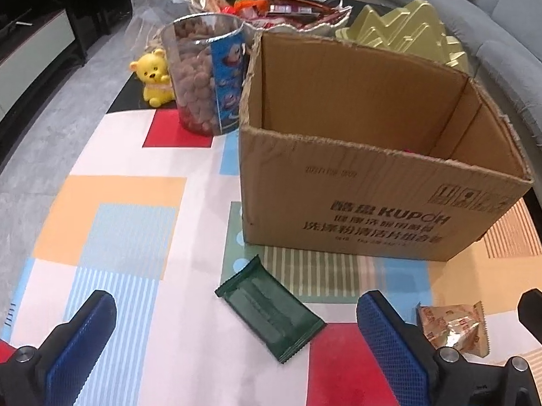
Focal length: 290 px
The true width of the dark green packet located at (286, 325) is 4.6 centimetres.
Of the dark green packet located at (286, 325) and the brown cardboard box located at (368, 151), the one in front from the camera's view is the brown cardboard box.
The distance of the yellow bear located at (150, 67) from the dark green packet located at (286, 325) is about 38.0 centimetres.
